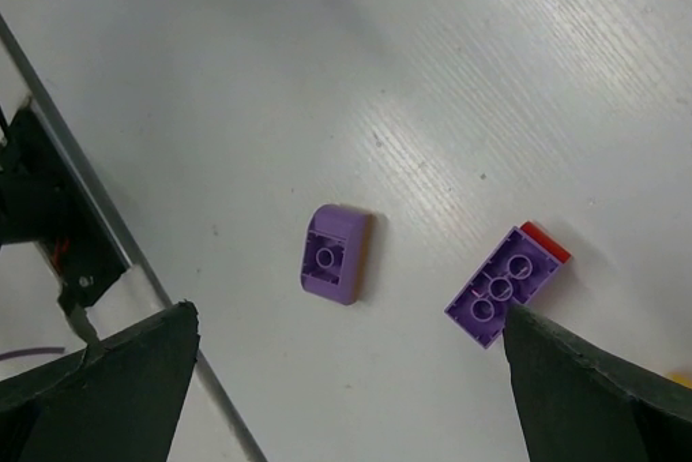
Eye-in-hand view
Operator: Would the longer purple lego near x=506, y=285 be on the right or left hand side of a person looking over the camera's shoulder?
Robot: right
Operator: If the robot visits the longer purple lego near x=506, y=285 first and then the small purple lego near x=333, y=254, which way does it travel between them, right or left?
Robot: left
